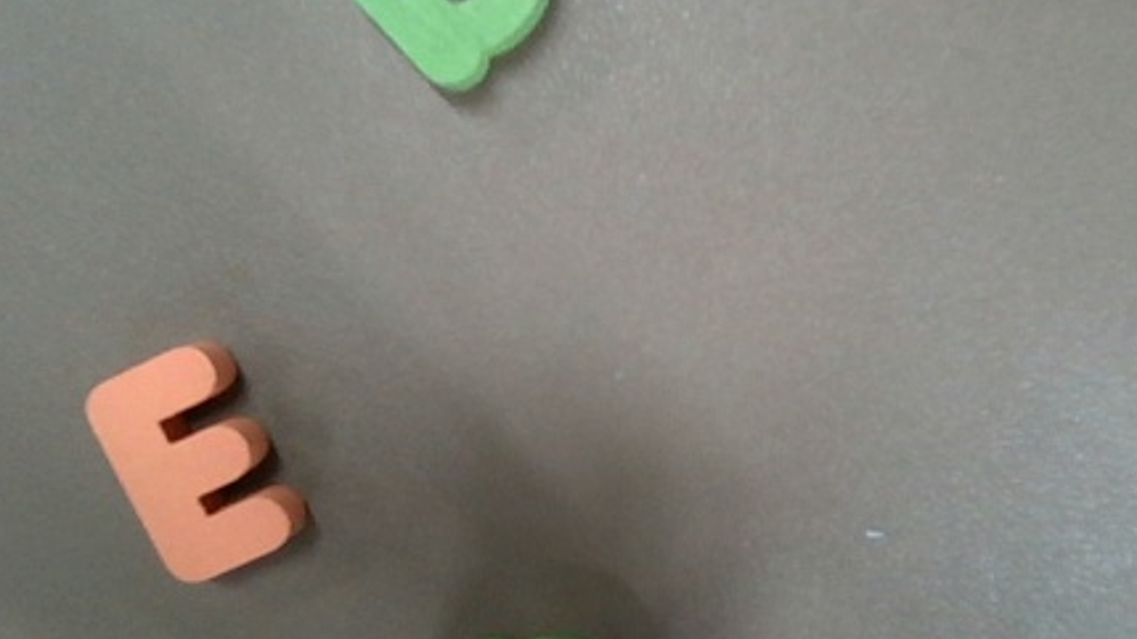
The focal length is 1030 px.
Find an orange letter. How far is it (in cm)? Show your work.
Pixel: (170, 467)
Edges: (146, 360), (247, 562)
Size in the image = √((247 − 146)² + (562 − 360)²) = 226 px
Physical size ≈ 3.2 cm
Depth = focal length × physical size ÷ size in the image = 1030 × 3.2 ÷ 226 = 14.6 cm
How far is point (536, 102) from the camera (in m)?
0.140
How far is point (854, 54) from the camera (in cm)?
13.7
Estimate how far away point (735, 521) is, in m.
0.151
